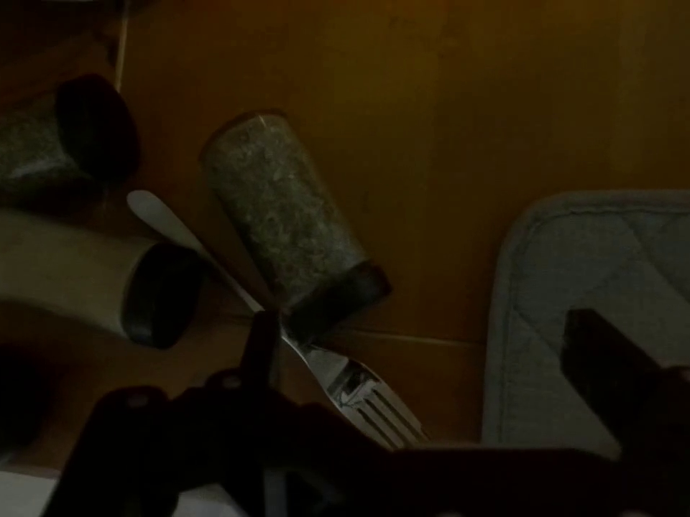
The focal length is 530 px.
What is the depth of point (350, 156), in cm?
23.7
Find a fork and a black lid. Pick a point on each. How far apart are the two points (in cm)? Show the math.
Fork: pixel (366, 401), depth ≈ 22.2 cm
Black lid: pixel (97, 130), depth ≈ 22.0 cm
Gap across the image ≈ 16.0 cm
Depth gap = 22.2 - 22.0 = 0.2 cm
Straight-line distance = sqrt(gap across the image^2 + depth gap^2) = sqrt(16.0^2 + 0.2^2) = 16.0 cm
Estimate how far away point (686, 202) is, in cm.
20.9
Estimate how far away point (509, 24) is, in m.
0.230
